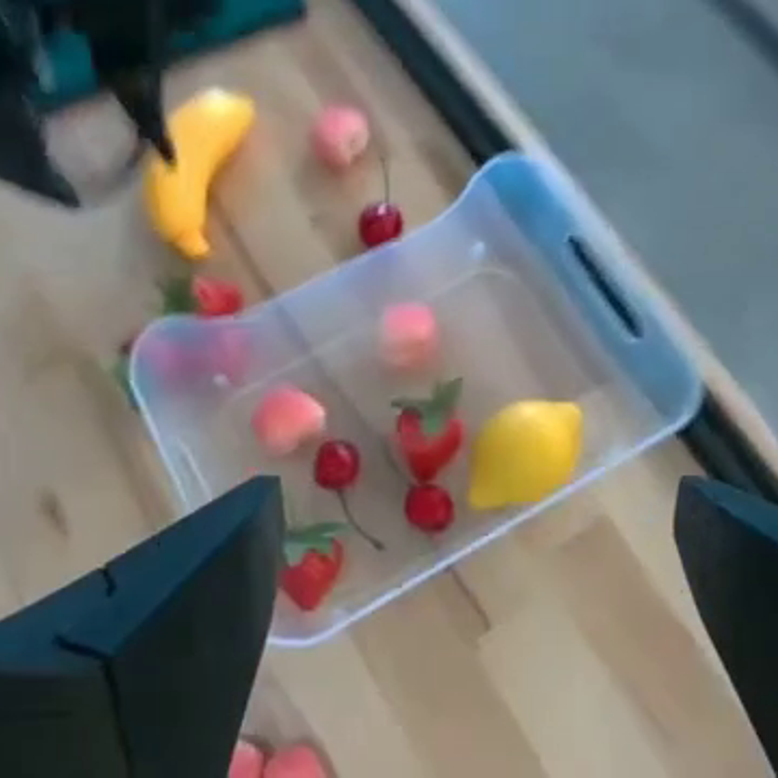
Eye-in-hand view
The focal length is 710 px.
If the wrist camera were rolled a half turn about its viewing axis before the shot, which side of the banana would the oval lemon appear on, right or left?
left
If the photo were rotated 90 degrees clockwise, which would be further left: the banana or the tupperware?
the tupperware
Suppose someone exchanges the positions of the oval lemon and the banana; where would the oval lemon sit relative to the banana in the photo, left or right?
left
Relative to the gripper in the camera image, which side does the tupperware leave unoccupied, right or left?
left
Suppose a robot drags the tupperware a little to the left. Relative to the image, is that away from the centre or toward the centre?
toward the centre
